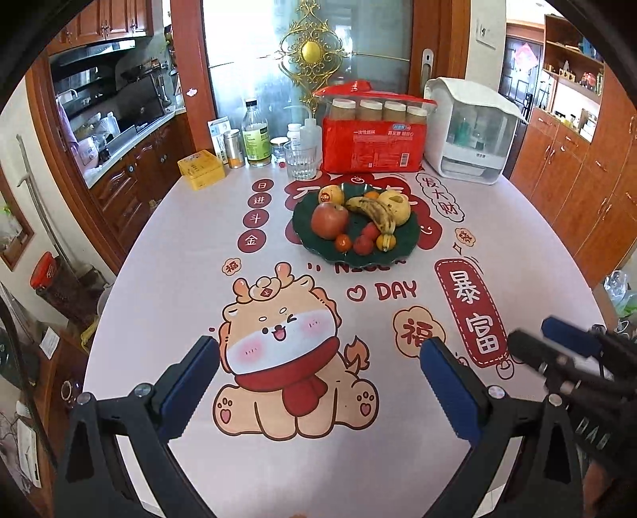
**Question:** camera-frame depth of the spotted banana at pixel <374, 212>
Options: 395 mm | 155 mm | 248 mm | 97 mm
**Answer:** 395 mm

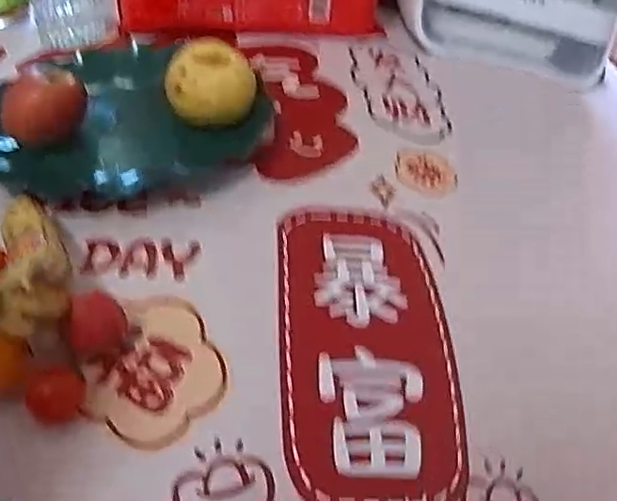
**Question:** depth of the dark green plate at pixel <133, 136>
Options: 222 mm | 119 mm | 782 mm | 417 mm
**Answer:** 417 mm

